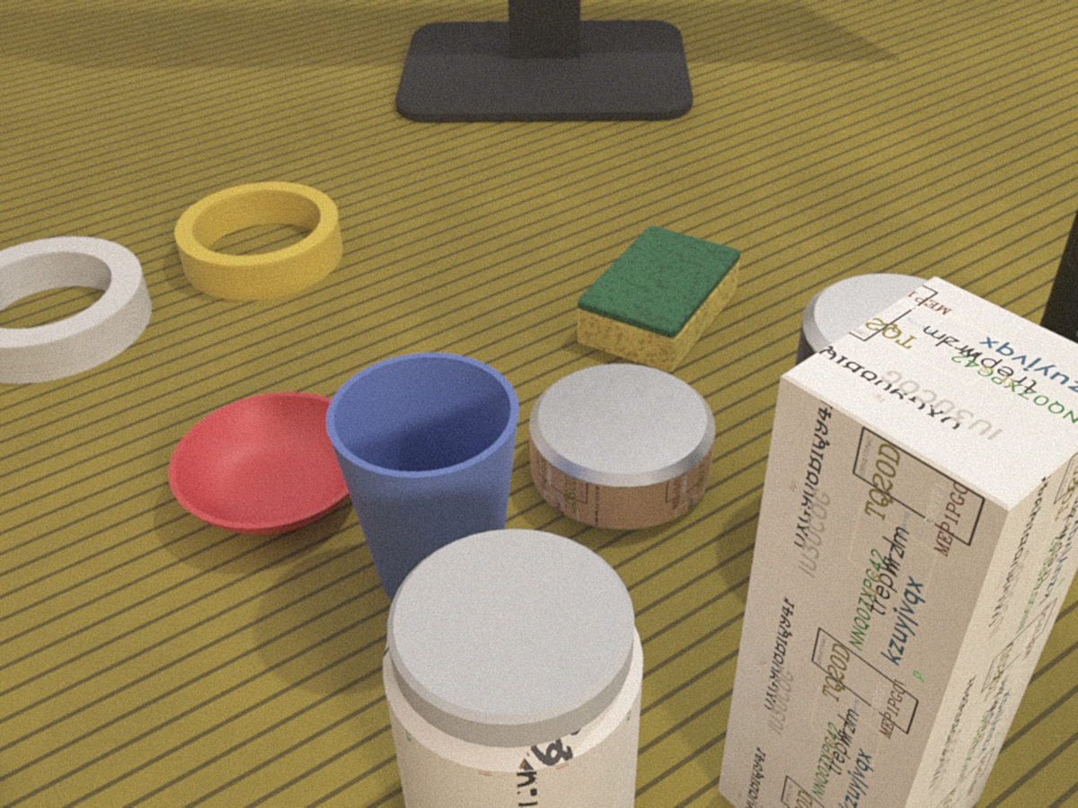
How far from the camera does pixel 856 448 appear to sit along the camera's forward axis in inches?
10.91

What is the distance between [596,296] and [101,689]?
0.306 meters

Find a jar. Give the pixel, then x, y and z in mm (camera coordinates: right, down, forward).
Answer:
[514, 676], at (-7, 77, 318)

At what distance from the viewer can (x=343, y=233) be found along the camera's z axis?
71.1 centimetres

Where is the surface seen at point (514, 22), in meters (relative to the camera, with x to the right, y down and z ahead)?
(-0.019, -0.292, 0.867)

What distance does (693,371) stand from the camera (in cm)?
59.8

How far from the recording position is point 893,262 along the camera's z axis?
674 mm

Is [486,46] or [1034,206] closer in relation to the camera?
[1034,206]

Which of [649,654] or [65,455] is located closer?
[649,654]

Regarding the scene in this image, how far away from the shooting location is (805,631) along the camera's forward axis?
0.326 metres

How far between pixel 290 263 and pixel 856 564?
43.6cm

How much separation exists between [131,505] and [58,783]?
0.477 ft

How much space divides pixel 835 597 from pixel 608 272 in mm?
337

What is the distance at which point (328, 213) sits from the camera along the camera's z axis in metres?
0.683

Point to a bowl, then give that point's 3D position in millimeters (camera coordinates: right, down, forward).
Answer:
(260, 465), at (-133, 29, 543)

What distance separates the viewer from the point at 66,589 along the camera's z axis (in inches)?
19.32

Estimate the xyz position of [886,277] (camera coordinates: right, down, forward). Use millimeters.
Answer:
(143, -52, 467)

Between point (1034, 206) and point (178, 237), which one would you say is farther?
point (1034, 206)

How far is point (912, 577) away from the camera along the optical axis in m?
0.282
